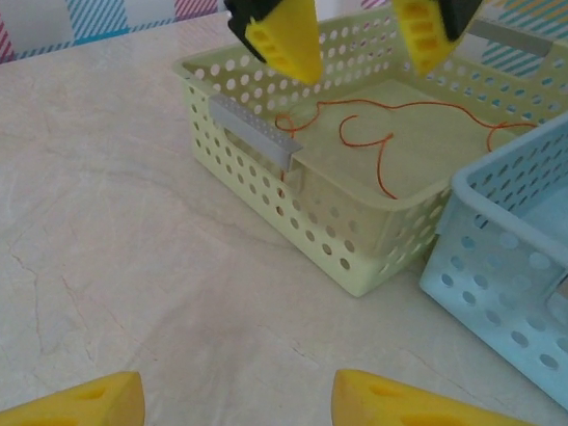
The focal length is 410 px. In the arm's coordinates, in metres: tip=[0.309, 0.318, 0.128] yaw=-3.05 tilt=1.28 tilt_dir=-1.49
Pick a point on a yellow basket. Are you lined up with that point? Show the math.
Yellow basket: pixel (329, 206)
Where the gripper would land if it went straight down: below the picture
Error right in the picture ~ 0.054 m
Error up in the picture ~ 0.131 m
Picture right, in the arm's axes = (cos(yaw), sin(yaw)) = (cos(-3.05), sin(-3.05)) = (-0.996, -0.091)
Picture up, in the arm's axes = (-sin(yaw), cos(yaw)) = (0.091, -0.996)
Move = error right * picture right + error up * picture up = 0.054 * (-0.996, -0.091) + 0.131 * (0.091, -0.996) = (-0.042, -0.135) m
Goal = tip + move = (0.309, 0.318) + (-0.042, -0.135) = (0.267, 0.183) m
Distance to move = sqrt((-0.042)**2 + (-0.135)**2) = 0.141 m
Lined up (within 0.02 m)? 0.141 >= 0.02, so no
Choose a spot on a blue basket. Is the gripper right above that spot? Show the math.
Blue basket: pixel (497, 267)
Where the gripper would land if it went straight down: below the picture
Error right in the picture ~ 0.128 m
Error up in the picture ~ 0.088 m
Picture right, in the arm's axes = (cos(yaw), sin(yaw)) = (cos(-3.05), sin(-3.05)) = (-0.996, -0.091)
Picture up, in the arm's axes = (-sin(yaw), cos(yaw)) = (0.091, -0.996)
Move = error right * picture right + error up * picture up = 0.128 * (-0.996, -0.091) + 0.088 * (0.091, -0.996) = (-0.119, -0.099) m
Goal = tip + move = (0.309, 0.318) + (-0.119, -0.099) = (0.190, 0.219) m
Distance to move = sqrt((-0.119)**2 + (-0.099)**2) = 0.155 m
Lined up (within 0.02 m)? 0.155 >= 0.02, so no
